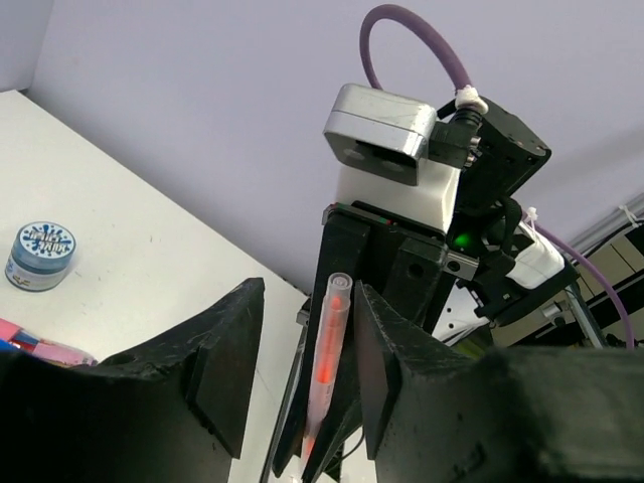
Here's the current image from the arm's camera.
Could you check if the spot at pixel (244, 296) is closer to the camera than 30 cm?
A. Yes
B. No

A

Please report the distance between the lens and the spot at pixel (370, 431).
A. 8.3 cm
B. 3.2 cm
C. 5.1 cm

A

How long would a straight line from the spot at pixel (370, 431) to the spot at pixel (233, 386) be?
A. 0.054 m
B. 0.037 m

B

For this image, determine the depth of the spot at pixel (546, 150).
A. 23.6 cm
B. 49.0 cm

A

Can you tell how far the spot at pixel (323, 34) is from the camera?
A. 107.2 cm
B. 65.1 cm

B

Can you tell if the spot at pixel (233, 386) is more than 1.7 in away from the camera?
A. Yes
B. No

A

